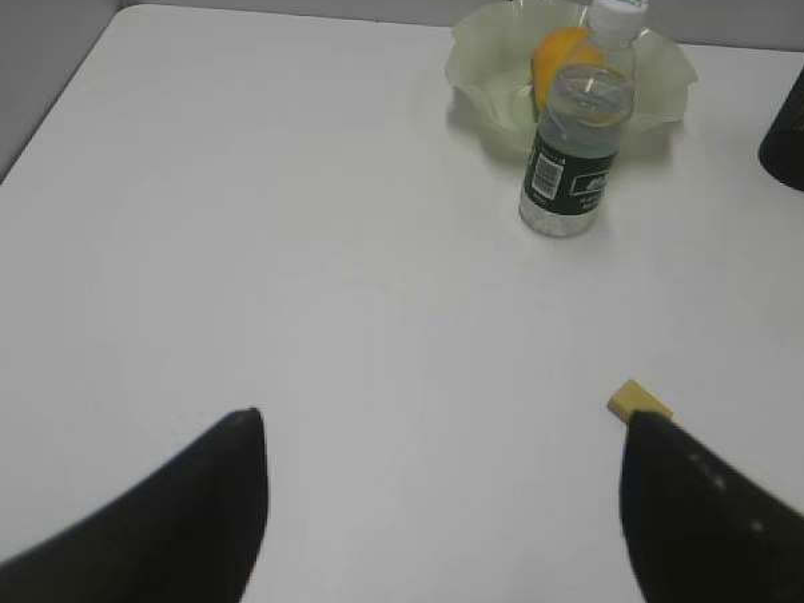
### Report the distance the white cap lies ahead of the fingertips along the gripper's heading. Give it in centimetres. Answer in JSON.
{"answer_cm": 30.8}

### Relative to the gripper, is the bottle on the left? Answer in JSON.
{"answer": false}

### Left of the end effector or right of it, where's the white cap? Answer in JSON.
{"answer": "right"}

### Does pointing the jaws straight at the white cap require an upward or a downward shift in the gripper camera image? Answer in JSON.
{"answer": "up"}

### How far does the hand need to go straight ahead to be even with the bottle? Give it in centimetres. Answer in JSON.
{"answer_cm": 32.6}

